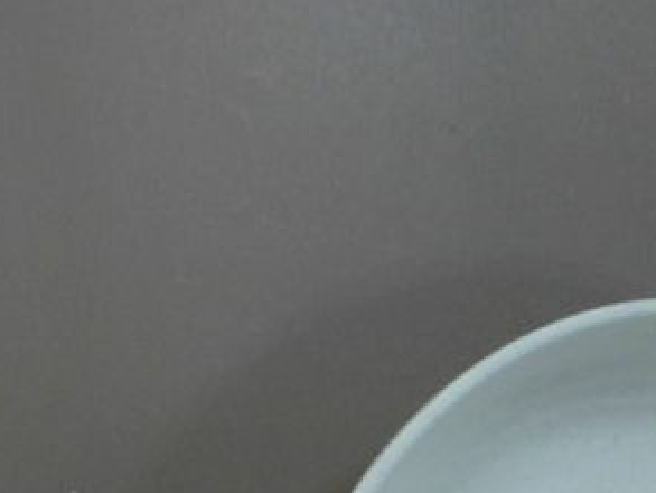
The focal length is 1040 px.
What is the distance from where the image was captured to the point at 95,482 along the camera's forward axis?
20.0cm

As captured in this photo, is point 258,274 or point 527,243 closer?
point 258,274

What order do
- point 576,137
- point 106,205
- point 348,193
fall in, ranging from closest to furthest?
1. point 106,205
2. point 348,193
3. point 576,137

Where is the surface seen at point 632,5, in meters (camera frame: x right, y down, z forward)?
(0.078, -0.062, 0.282)

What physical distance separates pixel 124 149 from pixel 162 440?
0.062 m

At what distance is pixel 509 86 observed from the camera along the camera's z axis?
0.857ft

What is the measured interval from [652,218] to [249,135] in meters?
0.105

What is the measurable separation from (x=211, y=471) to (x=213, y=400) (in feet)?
0.048

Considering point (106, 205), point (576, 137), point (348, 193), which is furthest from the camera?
point (576, 137)

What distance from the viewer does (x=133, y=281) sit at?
21.3cm

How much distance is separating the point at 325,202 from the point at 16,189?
0.068 metres

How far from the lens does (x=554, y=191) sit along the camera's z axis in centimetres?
25.8

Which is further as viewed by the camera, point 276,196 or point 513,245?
point 513,245

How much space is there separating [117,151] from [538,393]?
10.2cm

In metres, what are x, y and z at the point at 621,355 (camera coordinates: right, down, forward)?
(0.062, 0.023, 0.229)

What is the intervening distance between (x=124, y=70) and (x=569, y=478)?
0.131 meters

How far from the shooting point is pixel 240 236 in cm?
22.5

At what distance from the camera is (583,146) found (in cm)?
26.5

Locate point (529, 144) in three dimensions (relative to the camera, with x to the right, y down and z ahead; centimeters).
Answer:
(4.8, -2.4, 25.9)

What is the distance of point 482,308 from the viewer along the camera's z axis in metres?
0.243

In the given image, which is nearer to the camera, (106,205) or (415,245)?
(106,205)

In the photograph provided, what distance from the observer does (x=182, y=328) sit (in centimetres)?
21.5

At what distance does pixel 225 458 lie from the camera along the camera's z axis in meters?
0.211
